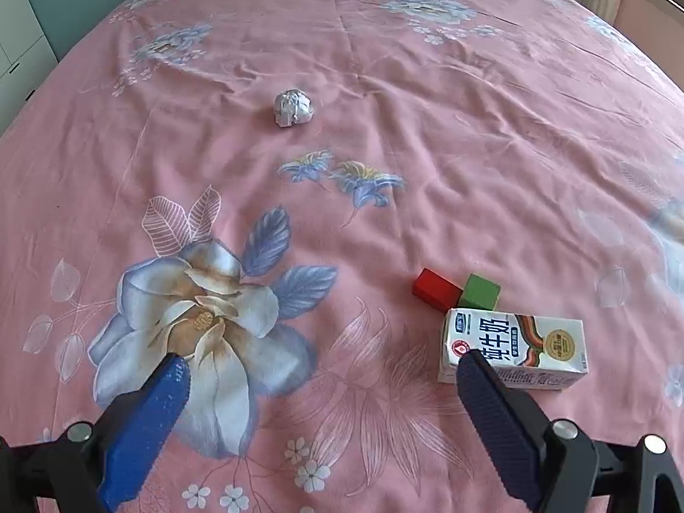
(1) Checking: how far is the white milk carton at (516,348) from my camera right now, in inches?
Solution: The distance from the camera to the white milk carton at (516,348) is 9.2 in.
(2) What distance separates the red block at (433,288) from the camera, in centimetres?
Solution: The red block at (433,288) is at a depth of 28.9 cm.
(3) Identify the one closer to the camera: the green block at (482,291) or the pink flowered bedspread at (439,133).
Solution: Between the green block at (482,291) and the pink flowered bedspread at (439,133), the one that comes first in depth is the green block.
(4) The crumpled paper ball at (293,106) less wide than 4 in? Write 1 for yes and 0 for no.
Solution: 1
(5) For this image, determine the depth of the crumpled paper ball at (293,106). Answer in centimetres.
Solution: The z-distance from the camera to the crumpled paper ball at (293,106) is 41.3 cm.
